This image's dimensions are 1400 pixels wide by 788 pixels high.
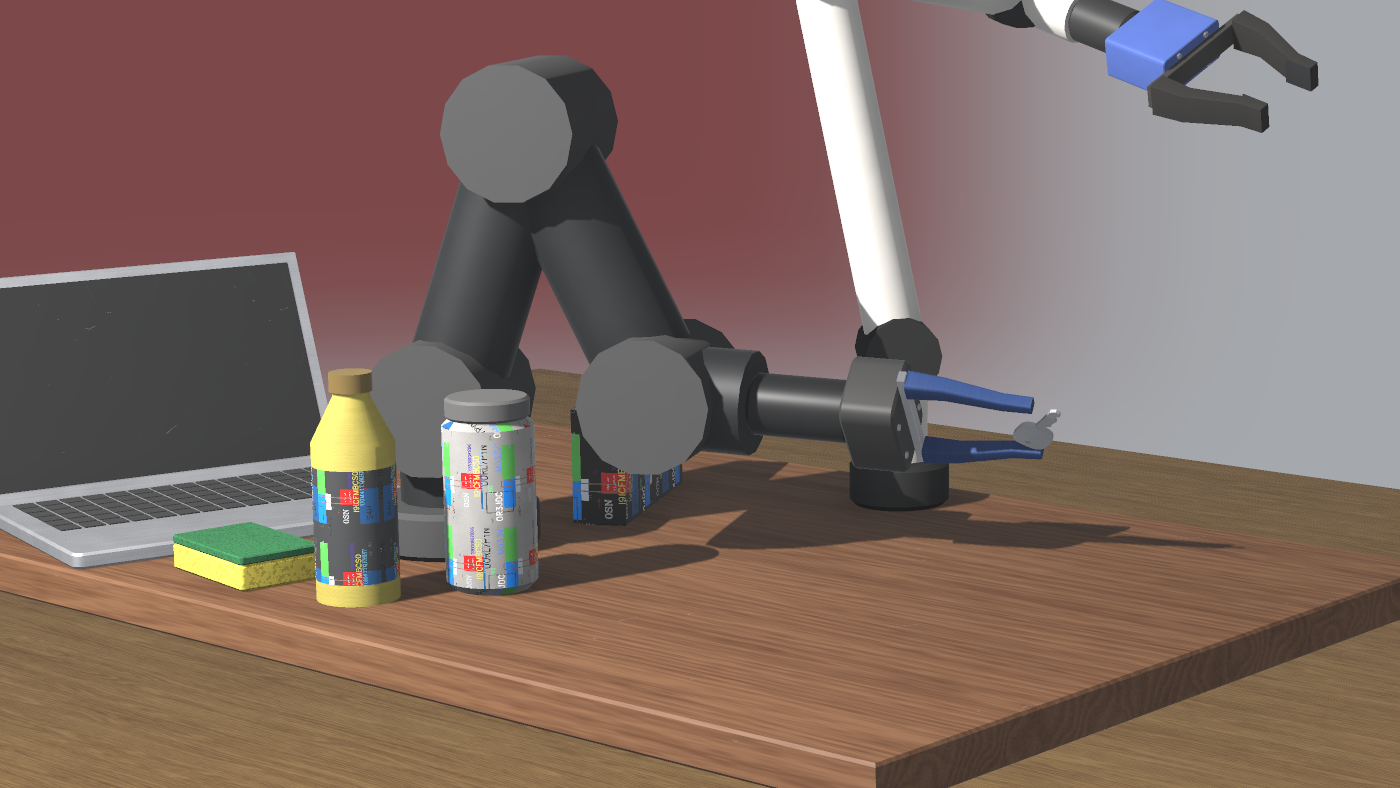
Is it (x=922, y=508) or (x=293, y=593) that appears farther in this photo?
(x=922, y=508)

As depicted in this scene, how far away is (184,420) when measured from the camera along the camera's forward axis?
2479mm

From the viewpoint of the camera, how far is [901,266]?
7.693 feet

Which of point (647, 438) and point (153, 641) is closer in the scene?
point (647, 438)

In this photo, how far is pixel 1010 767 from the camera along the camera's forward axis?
482.2 centimetres

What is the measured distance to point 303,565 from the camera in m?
2.16

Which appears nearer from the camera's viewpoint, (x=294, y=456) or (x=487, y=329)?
(x=487, y=329)

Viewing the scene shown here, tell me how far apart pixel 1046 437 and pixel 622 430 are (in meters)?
0.30

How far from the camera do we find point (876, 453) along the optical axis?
2167 mm

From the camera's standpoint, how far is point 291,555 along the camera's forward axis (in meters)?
2.16

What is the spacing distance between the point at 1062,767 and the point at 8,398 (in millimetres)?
2715

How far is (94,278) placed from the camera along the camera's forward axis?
2477mm

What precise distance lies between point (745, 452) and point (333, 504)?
30.8cm

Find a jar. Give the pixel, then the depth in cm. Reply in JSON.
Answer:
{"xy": [489, 492], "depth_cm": 209.7}

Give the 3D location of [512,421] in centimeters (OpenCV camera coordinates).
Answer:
(-12.9, 1.9, 210.0)

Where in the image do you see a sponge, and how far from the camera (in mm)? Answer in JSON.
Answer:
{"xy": [245, 556], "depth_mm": 2136}

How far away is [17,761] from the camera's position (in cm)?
496.0

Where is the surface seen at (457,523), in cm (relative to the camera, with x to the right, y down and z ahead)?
(-16.8, 8.9, 210.8)

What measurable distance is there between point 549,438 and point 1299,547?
2.441 ft
